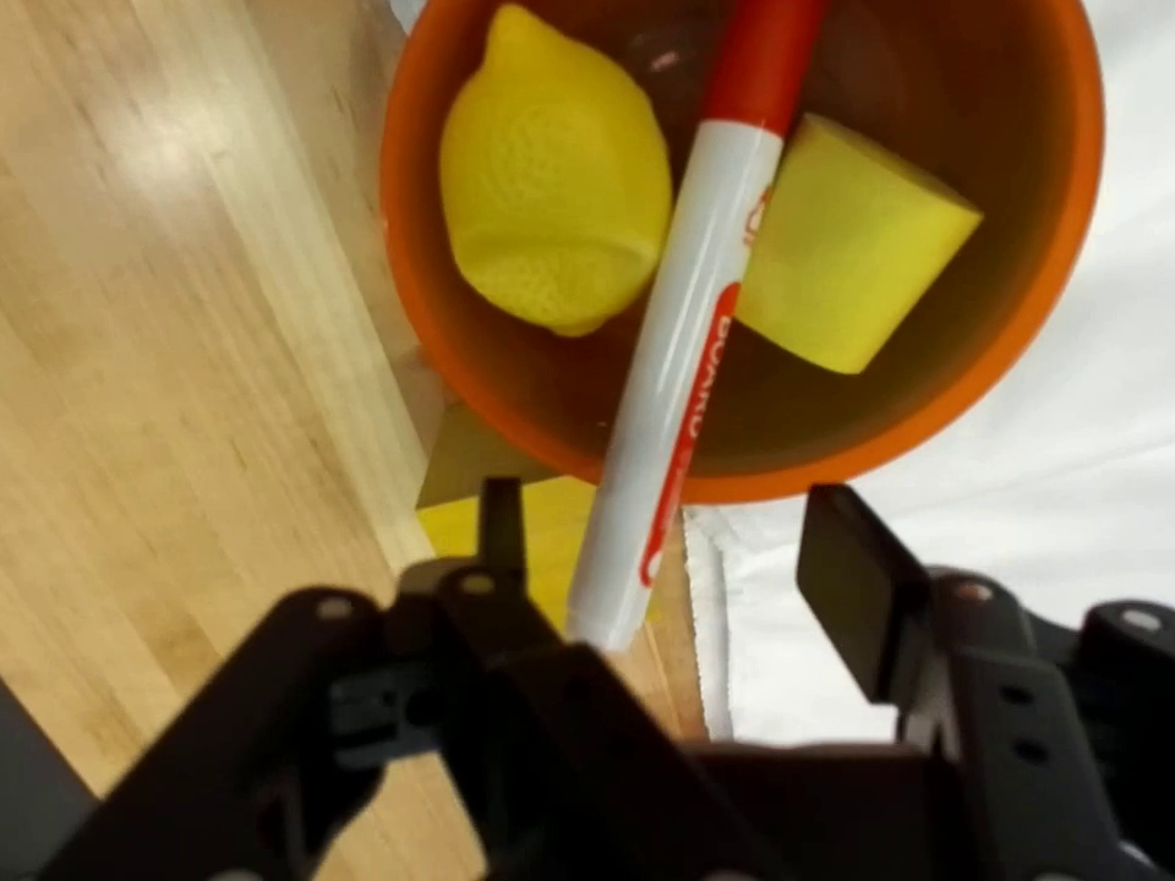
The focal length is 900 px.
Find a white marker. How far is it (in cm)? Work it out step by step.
Position in the image: (668, 368)
Opposite edges: (648, 306), (727, 329)
Apparent size = √((727 - 648)² + (329 - 306)²) = 82 px
True size ≈ 1.4 cm
Distance = focal length · true size / apparent size = 900 · 1.4 / 82 = 15.4 cm
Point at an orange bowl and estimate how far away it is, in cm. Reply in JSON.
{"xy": [1053, 262], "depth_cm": 15.7}
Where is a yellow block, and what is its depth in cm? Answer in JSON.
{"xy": [857, 245], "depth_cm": 15.8}
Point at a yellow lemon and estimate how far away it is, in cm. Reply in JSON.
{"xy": [556, 182], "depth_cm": 15.3}
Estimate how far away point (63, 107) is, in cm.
22.5
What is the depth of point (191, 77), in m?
0.22
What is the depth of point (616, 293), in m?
0.16
